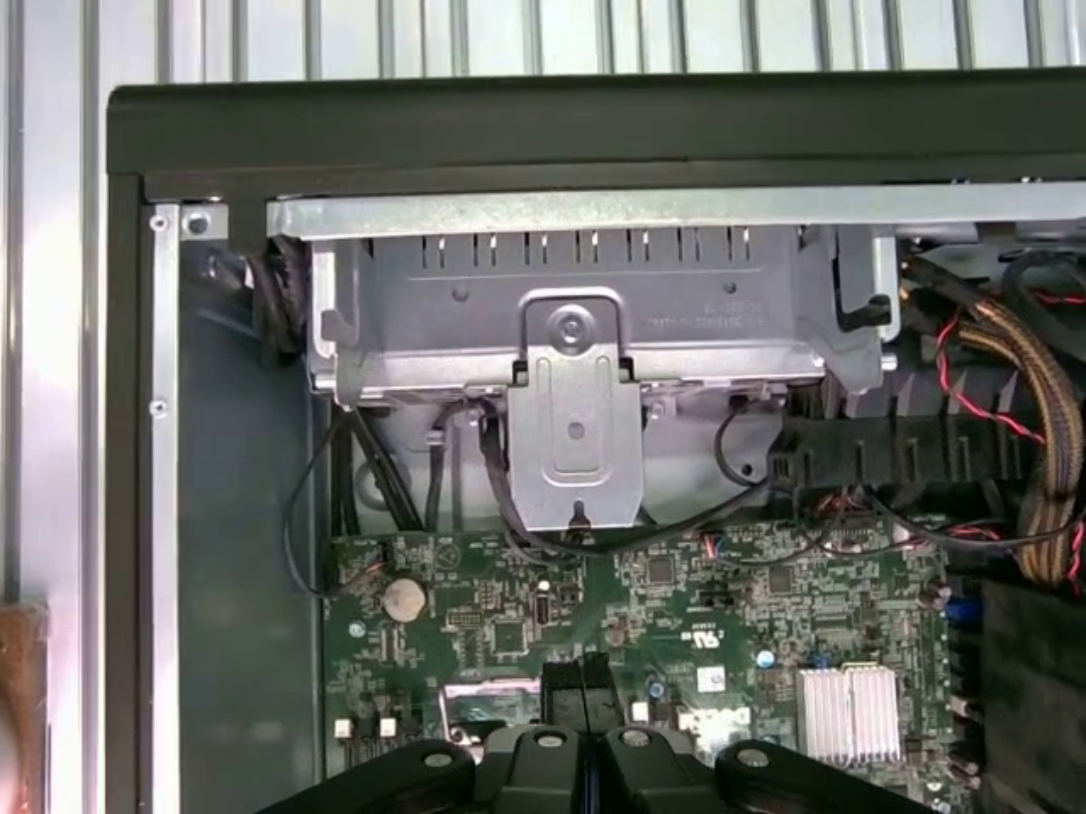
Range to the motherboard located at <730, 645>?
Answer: About 0.323 meters.
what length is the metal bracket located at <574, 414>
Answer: About 0.082 meters.
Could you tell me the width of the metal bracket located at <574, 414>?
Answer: About 0.048 meters.
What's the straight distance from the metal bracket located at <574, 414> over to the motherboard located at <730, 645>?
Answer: About 0.157 meters.
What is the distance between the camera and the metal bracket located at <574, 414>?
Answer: About 0.247 meters.
